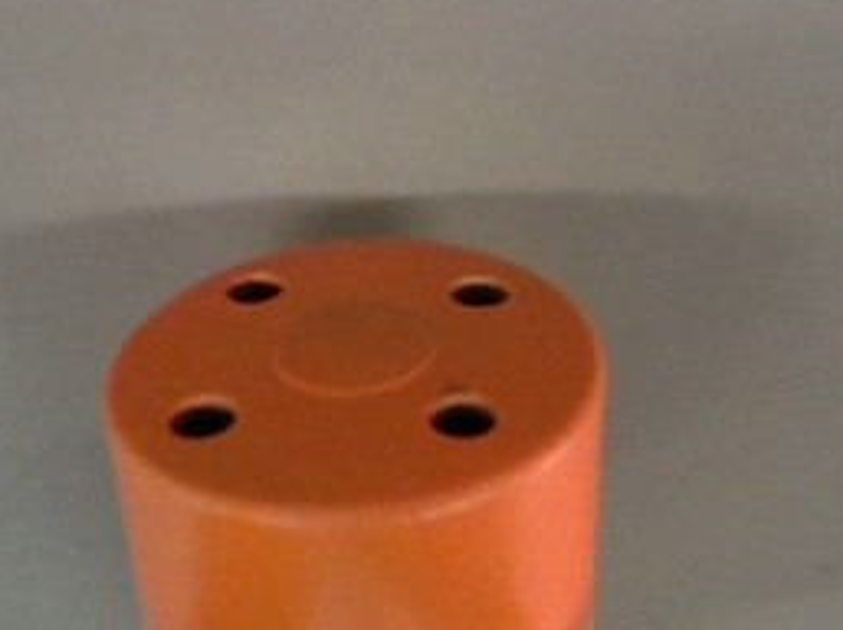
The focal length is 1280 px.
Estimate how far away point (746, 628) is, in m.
0.195
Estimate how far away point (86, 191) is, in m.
0.144
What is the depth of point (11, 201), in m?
0.143
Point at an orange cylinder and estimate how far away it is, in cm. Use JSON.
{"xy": [355, 424], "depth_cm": 10.6}
